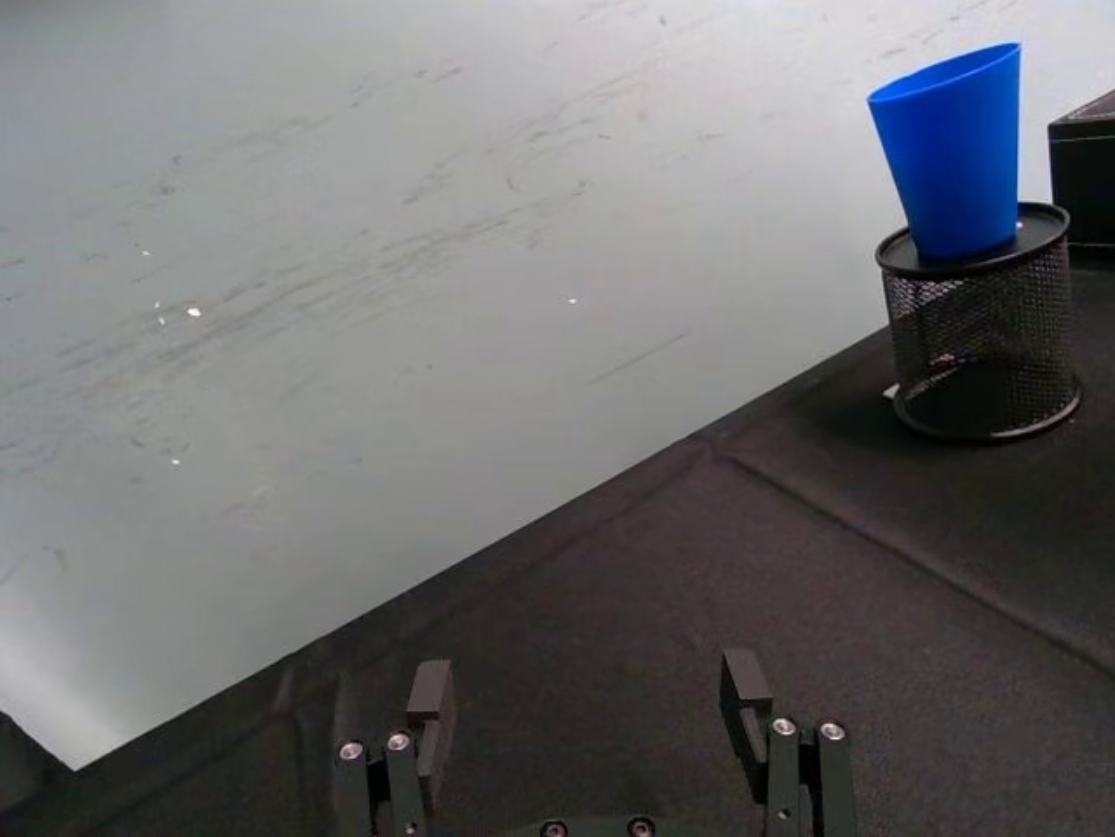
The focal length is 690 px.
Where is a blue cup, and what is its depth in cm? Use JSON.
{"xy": [946, 121], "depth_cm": 30.0}
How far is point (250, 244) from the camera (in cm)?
59.6
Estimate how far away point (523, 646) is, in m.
0.35
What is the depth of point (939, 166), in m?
0.31
